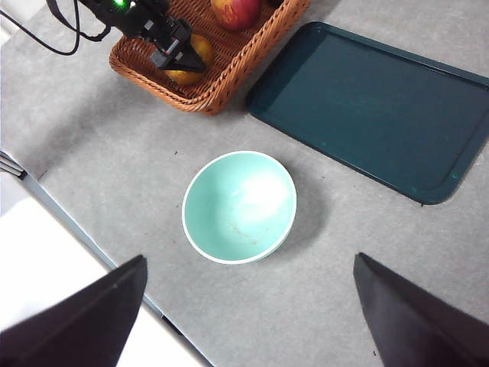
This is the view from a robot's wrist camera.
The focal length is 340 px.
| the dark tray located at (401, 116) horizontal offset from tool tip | right: 171mm |
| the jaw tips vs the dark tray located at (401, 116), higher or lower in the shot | lower |
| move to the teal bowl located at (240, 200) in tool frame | left: 13mm; down: 95mm; forward: 267mm |
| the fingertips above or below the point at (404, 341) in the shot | above |
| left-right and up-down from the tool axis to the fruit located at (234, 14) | left: 21mm; up: 113mm |
